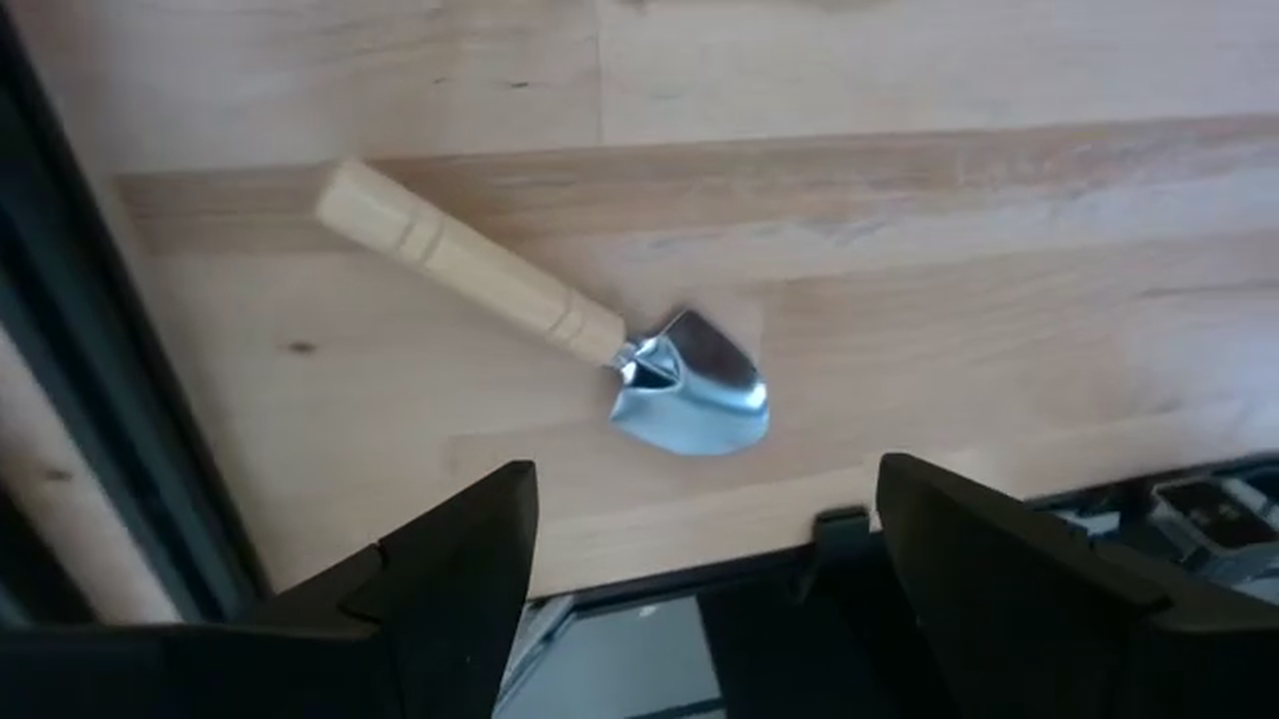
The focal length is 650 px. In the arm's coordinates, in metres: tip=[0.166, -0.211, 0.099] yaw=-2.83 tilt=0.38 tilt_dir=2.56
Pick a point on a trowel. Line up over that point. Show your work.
Trowel: pixel (548, 318)
Spot straight below the gripper: (592, 225)
Gap right in the picture ≈ -0.016 m
Gap up in the picture ≈ -0.021 m
Picture right, in the arm's axes = (cos(yaw), sin(yaw)) = (cos(-2.83), sin(-2.83)) = (-0.952, -0.307)
Picture up, in the arm's axes = (-sin(yaw), cos(yaw)) = (0.307, -0.952)
Move = gap right · picture right + gap up · picture up = -0.016 · (-0.952, -0.307) + (-0.021) · (0.307, -0.952) = (0.009, 0.025) m
New position = tip + move = (0.166, -0.211) + (0.009, 0.025) = (0.175, -0.186) m
Length of the move = √(0.009² + 0.025²) = 0.027 m
Lined up to begin with (within 0.02 m)? 0.027 ≥ 0.02, so no
